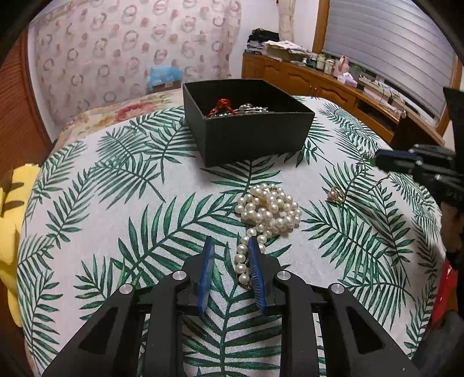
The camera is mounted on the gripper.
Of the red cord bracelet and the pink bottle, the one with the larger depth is the pink bottle.
